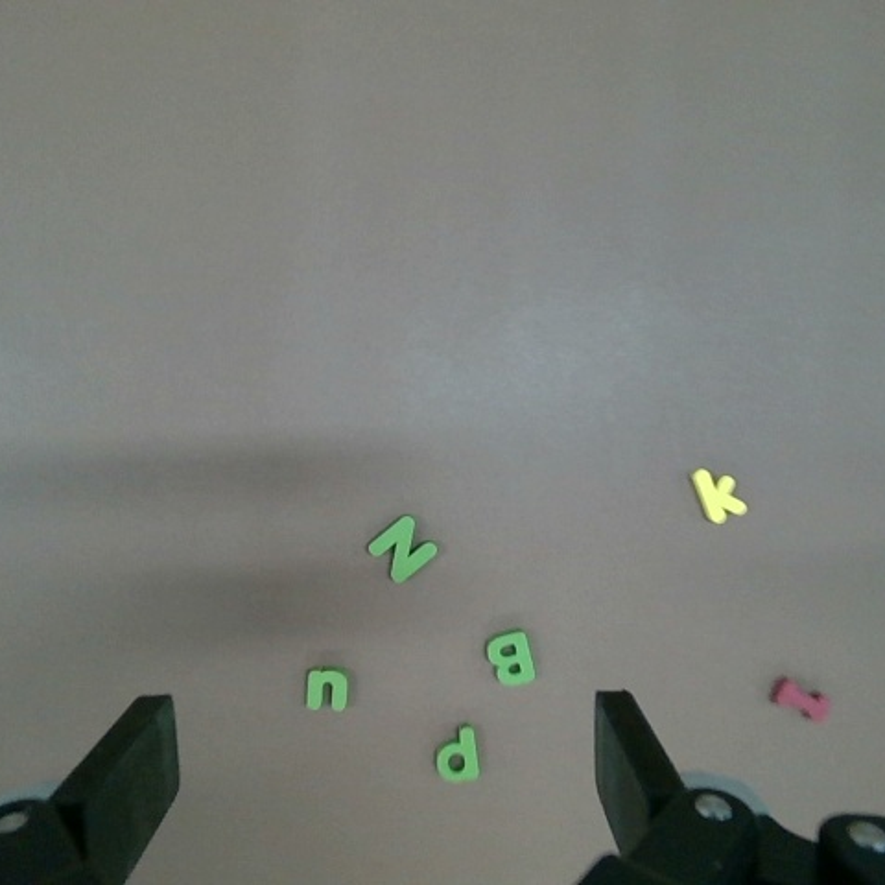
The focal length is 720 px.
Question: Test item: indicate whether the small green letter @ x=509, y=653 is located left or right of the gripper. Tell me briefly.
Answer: I'd say right.

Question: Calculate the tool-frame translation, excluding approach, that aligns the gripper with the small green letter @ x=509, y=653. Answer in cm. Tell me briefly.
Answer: Move the gripper 5.9 cm right and 9.5 cm down.

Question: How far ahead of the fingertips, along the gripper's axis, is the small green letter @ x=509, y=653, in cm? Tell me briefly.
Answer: The small green letter @ x=509, y=653: 25.4 cm.

